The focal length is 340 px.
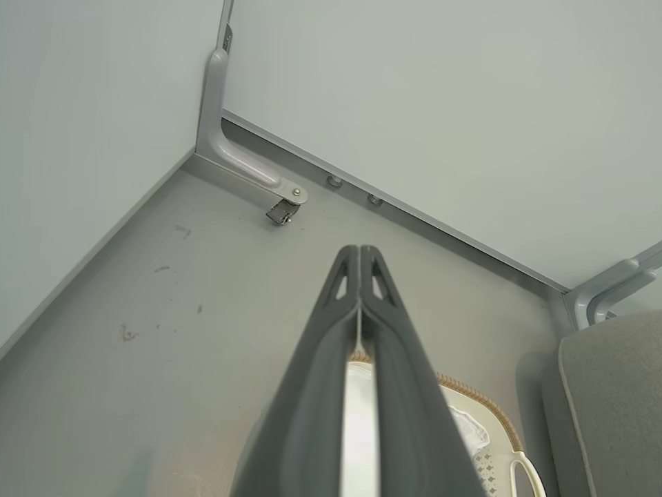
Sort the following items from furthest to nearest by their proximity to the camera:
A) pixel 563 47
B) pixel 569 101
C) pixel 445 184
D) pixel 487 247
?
pixel 487 247 → pixel 445 184 → pixel 569 101 → pixel 563 47

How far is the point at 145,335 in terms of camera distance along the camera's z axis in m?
0.461

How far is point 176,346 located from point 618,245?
0.877 metres

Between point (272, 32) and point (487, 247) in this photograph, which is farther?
point (487, 247)

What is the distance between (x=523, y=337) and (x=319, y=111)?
67.0 centimetres

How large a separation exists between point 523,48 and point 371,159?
1.013ft

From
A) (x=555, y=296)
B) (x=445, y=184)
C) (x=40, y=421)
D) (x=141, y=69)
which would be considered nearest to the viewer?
(x=141, y=69)

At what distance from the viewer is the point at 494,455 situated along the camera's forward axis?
0.427 meters

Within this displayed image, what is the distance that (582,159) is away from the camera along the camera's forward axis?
22.44 inches

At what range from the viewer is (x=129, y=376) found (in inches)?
16.90

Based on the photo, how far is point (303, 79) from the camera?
1.898 ft

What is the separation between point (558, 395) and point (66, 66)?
78.5 centimetres

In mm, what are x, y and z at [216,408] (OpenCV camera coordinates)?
(-147, 205, 445)

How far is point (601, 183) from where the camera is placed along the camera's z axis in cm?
59.4

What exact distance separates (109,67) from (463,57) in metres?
0.473

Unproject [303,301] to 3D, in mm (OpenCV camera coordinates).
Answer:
(-45, 90, 584)

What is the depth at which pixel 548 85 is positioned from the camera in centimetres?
49.7

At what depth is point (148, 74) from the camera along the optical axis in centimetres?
34.2

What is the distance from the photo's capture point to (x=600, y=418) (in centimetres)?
48.4

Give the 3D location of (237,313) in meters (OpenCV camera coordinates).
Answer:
(-0.141, 0.098, 0.529)

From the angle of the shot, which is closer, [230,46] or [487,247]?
[230,46]

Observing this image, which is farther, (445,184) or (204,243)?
(445,184)

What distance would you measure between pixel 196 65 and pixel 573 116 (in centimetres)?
58.6
